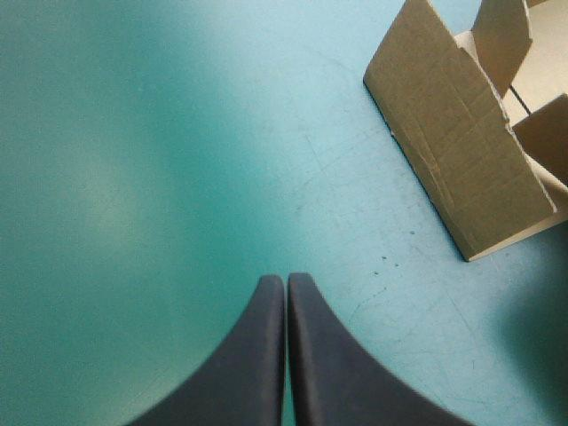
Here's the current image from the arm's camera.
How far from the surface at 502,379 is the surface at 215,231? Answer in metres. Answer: 0.239
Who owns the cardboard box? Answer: Can't tell from the photo.
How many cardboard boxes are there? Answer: Just one.
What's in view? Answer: An open brown cardboard box on a green surface, with a dark, narrow, pointed shape at the bottom edge that is probably part of the gripper.
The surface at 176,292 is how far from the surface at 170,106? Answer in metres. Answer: 0.176
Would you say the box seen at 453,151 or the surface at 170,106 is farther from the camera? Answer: surface at 170,106
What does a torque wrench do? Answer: It tightens a bolt or nut to a chosen amount of turning force.
